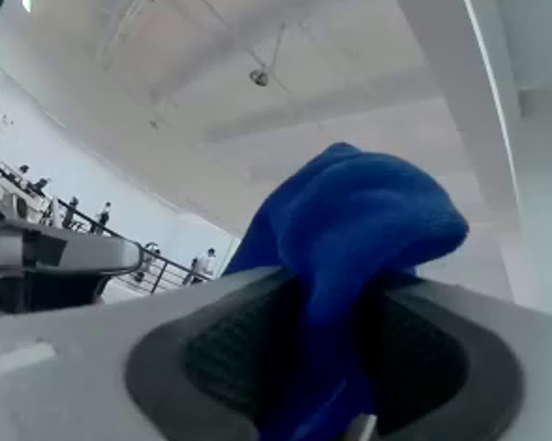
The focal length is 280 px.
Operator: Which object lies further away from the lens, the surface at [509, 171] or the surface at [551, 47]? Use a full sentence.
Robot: As for the surface at [509, 171] and the surface at [551, 47], the farther away is the surface at [551, 47].
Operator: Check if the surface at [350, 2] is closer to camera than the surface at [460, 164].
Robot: yes
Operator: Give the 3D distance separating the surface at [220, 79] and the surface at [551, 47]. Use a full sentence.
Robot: A string stretched from the surface at [220, 79] to the surface at [551, 47] would measure 4.02 m.
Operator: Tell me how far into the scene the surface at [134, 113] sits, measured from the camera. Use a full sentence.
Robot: In camera coordinates, the surface at [134, 113] has a depth of 5.34 m.
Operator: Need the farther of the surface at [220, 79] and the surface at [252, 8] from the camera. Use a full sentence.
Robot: In this photo, of the surface at [220, 79] and the surface at [252, 8], the more distant one is the surface at [220, 79].
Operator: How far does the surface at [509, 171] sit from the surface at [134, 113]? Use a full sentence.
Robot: Taking depth into account, the surface at [134, 113] and the surface at [509, 171] are 6.18 m apart.
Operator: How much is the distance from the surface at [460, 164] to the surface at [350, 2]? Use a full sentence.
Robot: The actual distance between the surface at [460, 164] and the surface at [350, 2] is close to 2.77 m.
